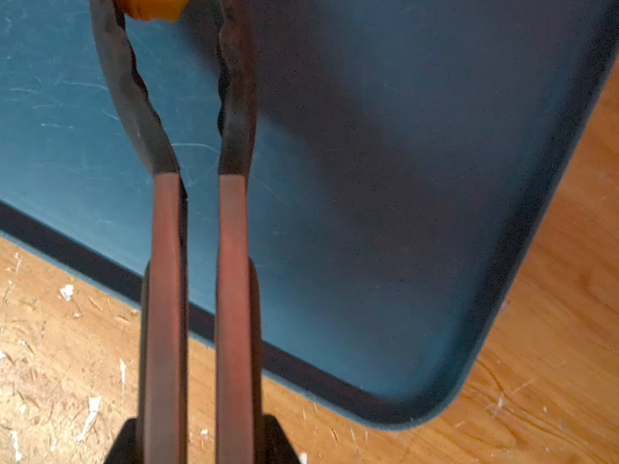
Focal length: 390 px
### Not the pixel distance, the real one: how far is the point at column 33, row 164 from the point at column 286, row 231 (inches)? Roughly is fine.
approx. 5 in

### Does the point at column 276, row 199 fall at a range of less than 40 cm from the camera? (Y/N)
Y

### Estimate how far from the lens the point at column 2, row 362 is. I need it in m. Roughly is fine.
approx. 0.16 m

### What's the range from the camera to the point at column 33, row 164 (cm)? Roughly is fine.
approx. 15 cm

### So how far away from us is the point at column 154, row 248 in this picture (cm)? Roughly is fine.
approx. 8 cm

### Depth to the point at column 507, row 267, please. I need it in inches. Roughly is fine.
approx. 8 in

